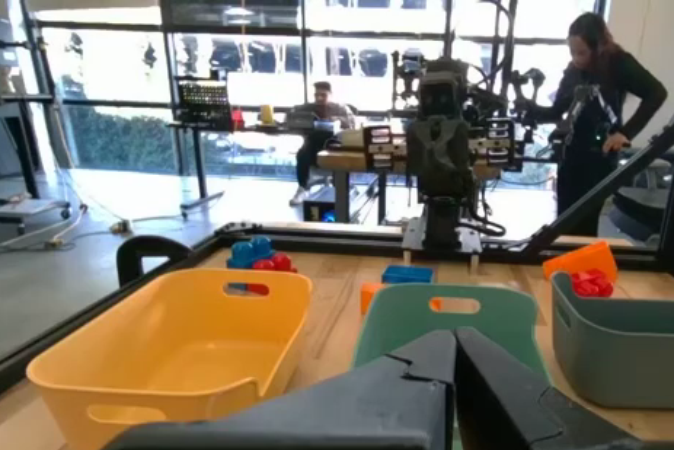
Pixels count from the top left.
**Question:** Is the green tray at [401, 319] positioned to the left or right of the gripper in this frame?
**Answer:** Easy: left.

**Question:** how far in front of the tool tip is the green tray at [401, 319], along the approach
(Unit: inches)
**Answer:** Something like 12.0 in.

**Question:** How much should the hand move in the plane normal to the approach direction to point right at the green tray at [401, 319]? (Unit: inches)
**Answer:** Move 0.7 in to the left and 5.7 in down.

